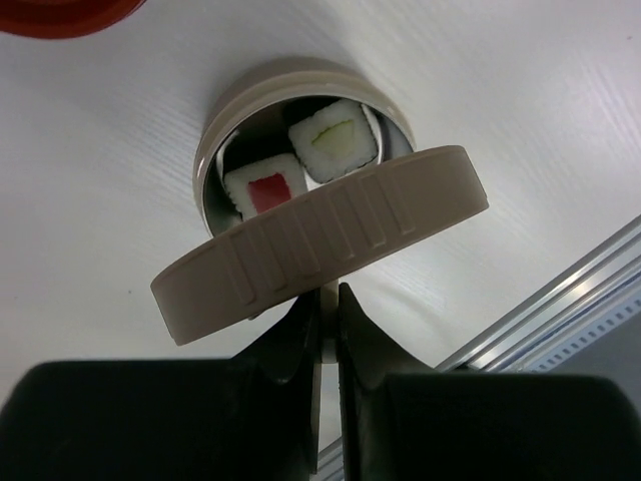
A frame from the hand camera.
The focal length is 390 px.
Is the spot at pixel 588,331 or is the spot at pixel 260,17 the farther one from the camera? spot at pixel 588,331
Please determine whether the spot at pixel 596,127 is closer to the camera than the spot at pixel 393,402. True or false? false
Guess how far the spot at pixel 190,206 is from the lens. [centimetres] 24.2
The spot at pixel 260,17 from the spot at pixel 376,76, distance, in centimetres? 6.7
